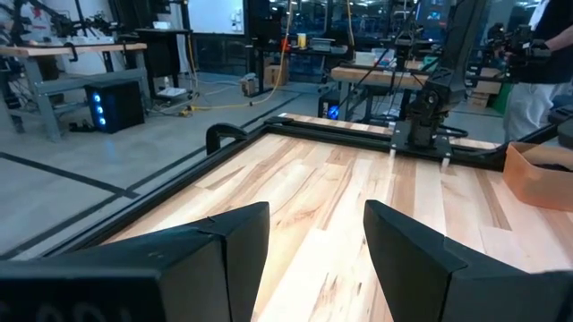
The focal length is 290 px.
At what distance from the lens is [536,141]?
561mm

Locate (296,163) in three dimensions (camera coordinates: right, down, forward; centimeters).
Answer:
(1.5, -0.1, 60.0)

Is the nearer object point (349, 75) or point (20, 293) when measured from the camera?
point (20, 293)

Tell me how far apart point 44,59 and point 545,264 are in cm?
365.3

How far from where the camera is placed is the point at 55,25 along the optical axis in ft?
9.081

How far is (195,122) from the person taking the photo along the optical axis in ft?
11.358

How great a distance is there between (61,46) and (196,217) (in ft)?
10.307

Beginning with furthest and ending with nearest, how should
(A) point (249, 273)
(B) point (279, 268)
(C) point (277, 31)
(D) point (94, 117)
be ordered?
(C) point (277, 31), (D) point (94, 117), (B) point (279, 268), (A) point (249, 273)

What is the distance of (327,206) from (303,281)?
0.519ft

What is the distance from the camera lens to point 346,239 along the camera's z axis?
1.283 feet

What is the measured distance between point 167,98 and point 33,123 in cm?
145.7

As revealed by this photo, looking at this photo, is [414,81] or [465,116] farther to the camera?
[465,116]

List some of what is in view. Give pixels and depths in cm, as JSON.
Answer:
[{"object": "brown cardboard box", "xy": [537, 174], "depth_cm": 46.3}]

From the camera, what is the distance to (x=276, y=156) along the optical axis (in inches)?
24.75

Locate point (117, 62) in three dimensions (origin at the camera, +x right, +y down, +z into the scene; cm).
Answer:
(-204.1, -121.0, 341.5)

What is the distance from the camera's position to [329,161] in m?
0.616

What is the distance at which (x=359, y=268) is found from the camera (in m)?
0.343

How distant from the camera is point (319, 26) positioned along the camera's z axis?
419.8 cm
